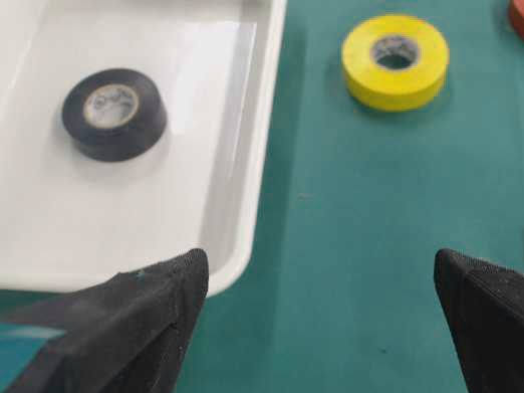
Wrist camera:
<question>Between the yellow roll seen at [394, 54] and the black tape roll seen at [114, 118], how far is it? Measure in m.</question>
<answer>0.207 metres.</answer>
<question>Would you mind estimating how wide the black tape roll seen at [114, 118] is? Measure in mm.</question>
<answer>64 millimetres.</answer>
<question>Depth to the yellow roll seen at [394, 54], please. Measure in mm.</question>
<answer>471 millimetres.</answer>
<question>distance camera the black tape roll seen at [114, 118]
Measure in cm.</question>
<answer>44.8 centimetres.</answer>
